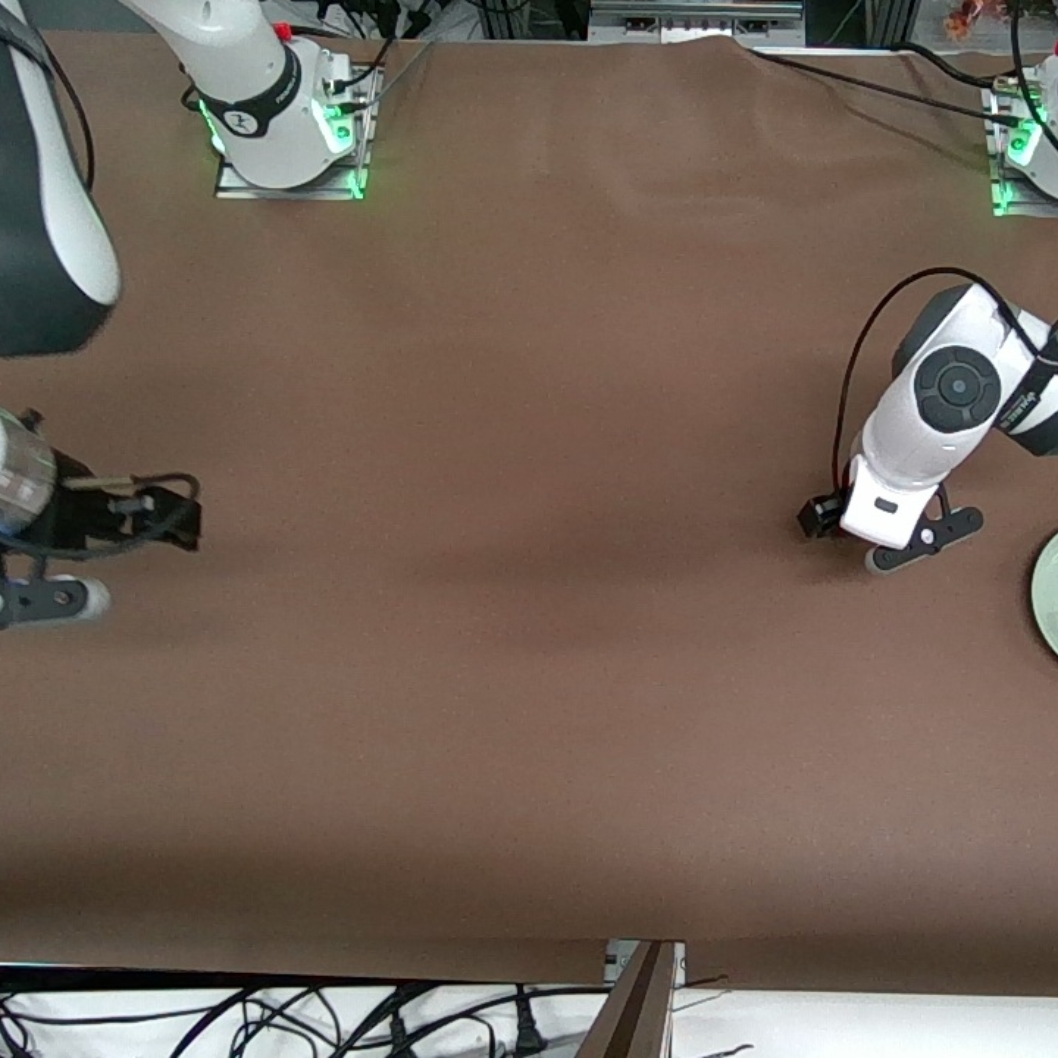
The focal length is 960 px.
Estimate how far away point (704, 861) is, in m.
0.996
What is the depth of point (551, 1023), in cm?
95.2
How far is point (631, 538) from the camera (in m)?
1.106
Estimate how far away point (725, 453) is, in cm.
113.8
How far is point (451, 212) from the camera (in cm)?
124.7
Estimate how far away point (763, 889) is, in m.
0.986
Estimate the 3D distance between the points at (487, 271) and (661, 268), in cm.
22.2
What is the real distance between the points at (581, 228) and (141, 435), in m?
0.592
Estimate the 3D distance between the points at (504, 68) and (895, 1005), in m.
1.252
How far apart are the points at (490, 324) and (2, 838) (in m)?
0.772
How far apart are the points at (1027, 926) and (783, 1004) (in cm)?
26.0
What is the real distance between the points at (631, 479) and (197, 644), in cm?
51.8
